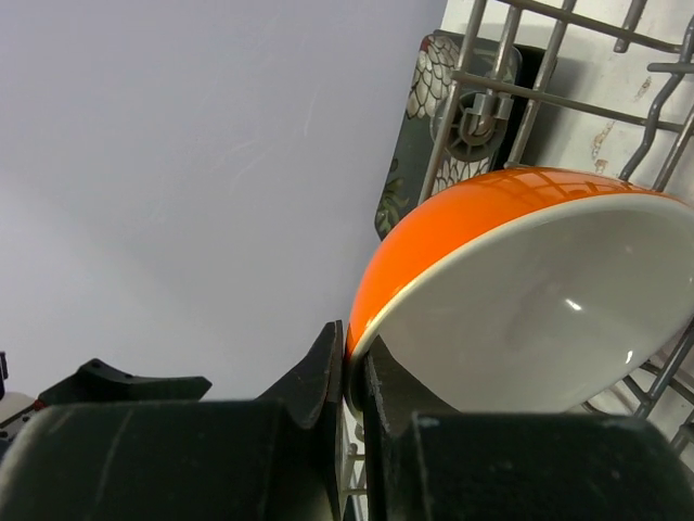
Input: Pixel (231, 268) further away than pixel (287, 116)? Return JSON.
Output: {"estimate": true}
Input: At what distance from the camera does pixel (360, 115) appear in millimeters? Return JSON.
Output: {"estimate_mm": 521}
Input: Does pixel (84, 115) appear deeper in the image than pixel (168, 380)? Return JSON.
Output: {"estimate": true}
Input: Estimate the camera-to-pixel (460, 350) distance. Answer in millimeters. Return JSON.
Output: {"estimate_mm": 172}
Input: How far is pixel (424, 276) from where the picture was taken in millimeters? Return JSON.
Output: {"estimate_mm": 101}
